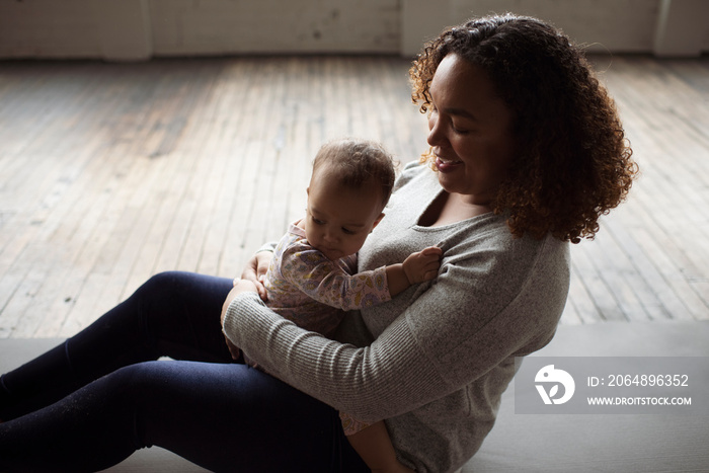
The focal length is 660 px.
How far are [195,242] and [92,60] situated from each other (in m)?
3.74

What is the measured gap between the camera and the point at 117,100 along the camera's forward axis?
5004mm

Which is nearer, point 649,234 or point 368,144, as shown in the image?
point 368,144

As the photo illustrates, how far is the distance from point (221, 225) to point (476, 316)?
224 centimetres

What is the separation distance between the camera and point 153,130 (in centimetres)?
447

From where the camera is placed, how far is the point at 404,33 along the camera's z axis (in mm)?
6070

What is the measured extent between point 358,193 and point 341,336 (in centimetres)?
35

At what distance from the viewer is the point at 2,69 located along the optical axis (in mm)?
5727

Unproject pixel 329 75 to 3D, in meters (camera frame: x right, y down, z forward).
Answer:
(-0.21, -1.38, 5.68)

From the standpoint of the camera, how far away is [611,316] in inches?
101

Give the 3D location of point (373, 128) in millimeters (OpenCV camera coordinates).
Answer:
(128, -739, 4523)

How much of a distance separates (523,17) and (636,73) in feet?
16.3

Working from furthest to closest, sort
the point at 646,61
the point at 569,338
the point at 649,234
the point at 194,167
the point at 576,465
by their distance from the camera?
the point at 646,61 > the point at 194,167 > the point at 649,234 > the point at 569,338 > the point at 576,465

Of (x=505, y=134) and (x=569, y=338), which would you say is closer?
(x=505, y=134)

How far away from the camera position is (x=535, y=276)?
120 cm

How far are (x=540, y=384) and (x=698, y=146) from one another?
9.27ft

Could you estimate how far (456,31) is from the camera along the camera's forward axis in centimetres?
135

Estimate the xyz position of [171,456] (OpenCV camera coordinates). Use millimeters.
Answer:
(-500, 601, 1815)

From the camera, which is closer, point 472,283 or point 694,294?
point 472,283

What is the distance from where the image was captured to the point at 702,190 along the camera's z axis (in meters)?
3.61

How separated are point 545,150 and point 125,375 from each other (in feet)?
3.10

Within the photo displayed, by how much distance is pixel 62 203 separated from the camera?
11.4ft

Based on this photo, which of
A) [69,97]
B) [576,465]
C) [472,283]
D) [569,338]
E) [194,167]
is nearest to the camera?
[472,283]
